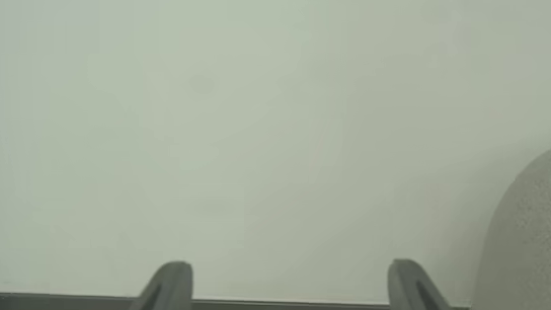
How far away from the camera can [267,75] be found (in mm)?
555

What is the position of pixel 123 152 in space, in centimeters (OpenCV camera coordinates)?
(-18.4, -0.2, 63.1)

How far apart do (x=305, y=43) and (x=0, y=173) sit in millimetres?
444

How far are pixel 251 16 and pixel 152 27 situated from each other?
10.8 cm

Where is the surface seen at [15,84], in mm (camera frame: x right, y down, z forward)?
(-302, -80, 622)

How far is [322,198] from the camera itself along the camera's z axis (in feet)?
1.972

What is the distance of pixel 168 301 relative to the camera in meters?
0.094

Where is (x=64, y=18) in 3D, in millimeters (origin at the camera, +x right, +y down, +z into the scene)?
(-222, -141, 576)

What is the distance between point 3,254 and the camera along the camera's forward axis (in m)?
0.747

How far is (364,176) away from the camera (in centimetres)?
57.9

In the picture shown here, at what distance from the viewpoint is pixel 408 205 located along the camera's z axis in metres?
0.582

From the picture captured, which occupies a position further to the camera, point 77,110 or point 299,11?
point 77,110

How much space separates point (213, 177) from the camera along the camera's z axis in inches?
24.49

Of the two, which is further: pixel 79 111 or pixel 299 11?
pixel 79 111

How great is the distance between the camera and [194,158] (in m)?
0.616

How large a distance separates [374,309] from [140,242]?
13.35 inches

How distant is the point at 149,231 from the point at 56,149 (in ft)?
0.498

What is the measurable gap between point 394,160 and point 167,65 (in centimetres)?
27.1

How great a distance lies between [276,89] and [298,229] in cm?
17.8

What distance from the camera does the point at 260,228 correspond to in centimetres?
63.9
